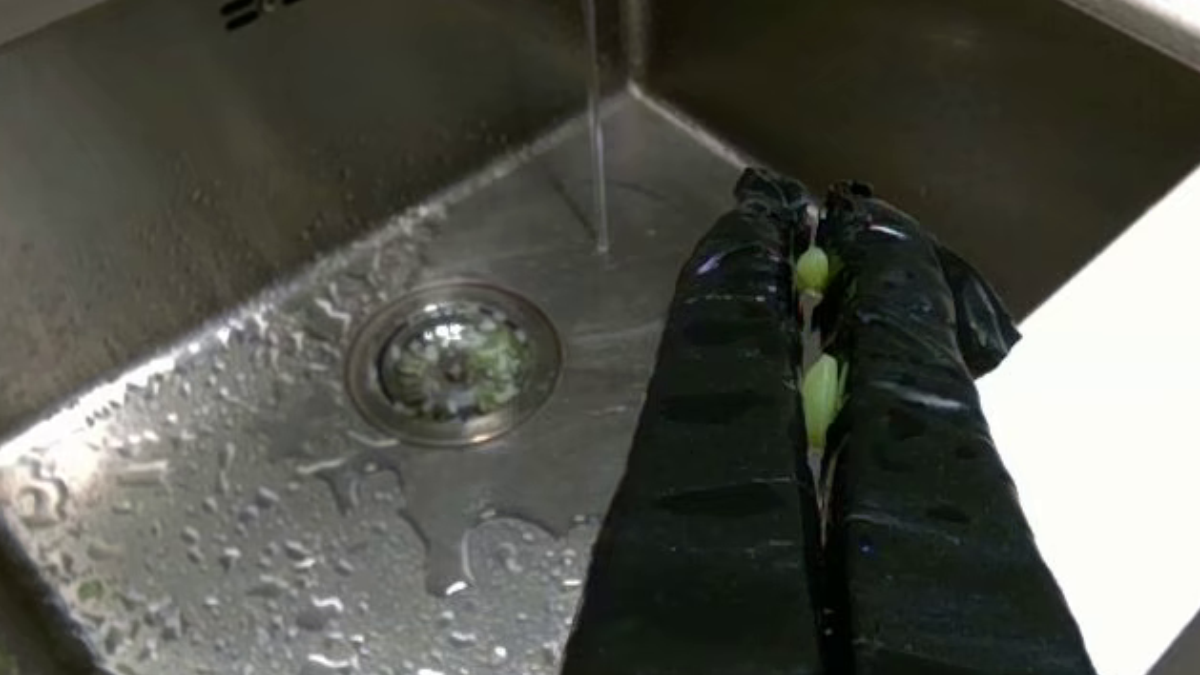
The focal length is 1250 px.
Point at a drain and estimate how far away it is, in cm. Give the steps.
Position in the image: (451, 361)
Edges: (348, 364), (559, 364)
Apparent span = 559 - 348 = 211 px
Real span ≈ 11.7 cm
Distance = focal length * real span / apparent span = 1250 * 11.7 / 211 = 69.3 cm
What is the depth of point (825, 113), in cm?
73.1
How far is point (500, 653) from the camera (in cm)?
58.1
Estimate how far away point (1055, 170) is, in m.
0.629
